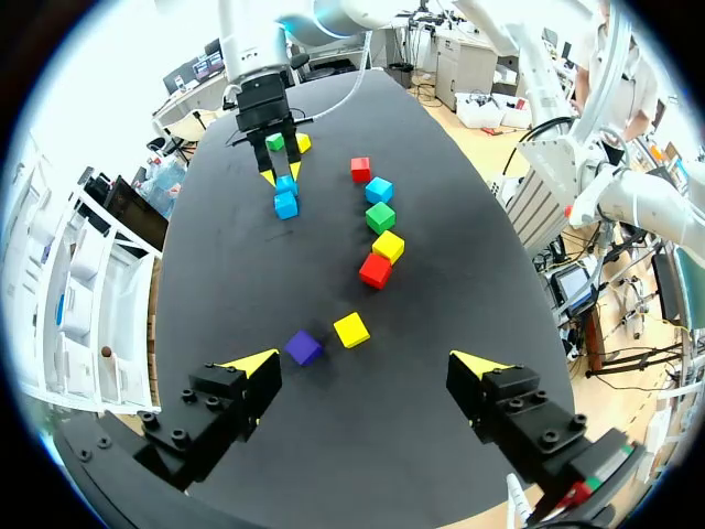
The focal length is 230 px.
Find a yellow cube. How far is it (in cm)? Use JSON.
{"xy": [350, 330], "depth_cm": 25.8}
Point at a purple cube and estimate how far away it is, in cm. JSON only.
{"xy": [302, 346], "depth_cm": 25.4}
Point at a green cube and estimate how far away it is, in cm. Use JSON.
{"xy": [380, 215], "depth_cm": 31.3}
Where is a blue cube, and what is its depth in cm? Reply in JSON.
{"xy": [380, 190], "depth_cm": 33.0}
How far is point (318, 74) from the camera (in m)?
1.61
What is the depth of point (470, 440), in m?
0.21
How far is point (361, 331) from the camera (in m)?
0.26
